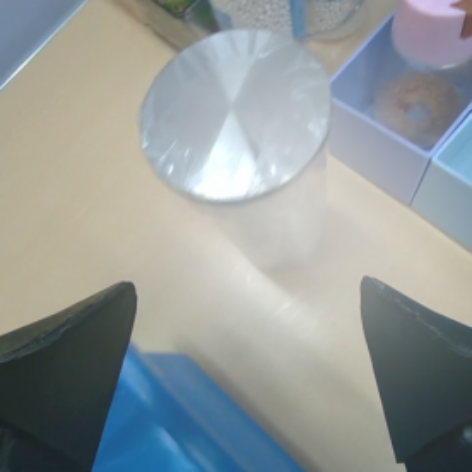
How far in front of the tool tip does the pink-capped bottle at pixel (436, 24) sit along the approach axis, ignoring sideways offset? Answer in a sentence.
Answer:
Ignoring sideways offset, the pink-capped bottle at pixel (436, 24) is ahead of the fingertips along the gripper's pointing direction by 110 millimetres.
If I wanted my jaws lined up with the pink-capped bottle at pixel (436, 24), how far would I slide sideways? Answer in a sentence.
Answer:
The lateral move that lines the hand up with the pink-capped bottle at pixel (436, 24) is 87 millimetres to the right.
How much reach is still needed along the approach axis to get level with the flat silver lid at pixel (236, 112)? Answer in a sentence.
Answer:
In the gripper's forward direction, the gap from the tips to the flat silver lid at pixel (236, 112) measures 35 millimetres.
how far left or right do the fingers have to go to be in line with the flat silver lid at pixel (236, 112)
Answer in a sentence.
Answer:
The lateral shift required before the jaws line up with the flat silver lid at pixel (236, 112) is 3 millimetres to the left.
